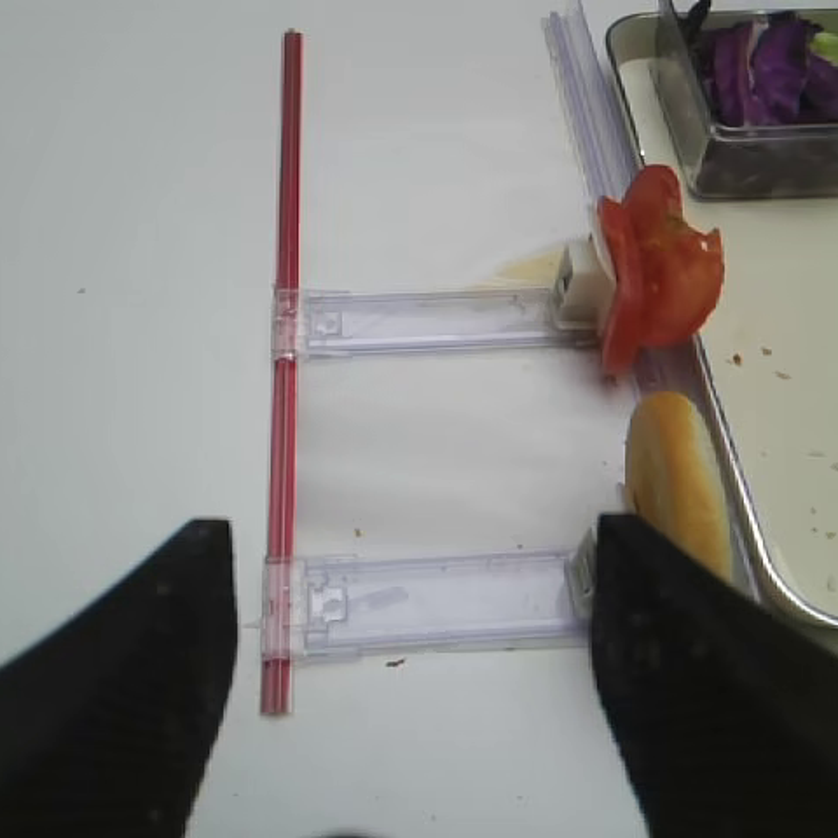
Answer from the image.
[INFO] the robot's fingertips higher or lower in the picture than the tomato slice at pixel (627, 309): lower
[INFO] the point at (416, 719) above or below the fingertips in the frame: below
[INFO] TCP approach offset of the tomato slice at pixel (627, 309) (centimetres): 23.3
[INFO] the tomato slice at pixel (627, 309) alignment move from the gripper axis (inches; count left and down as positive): -3.5, 1.2
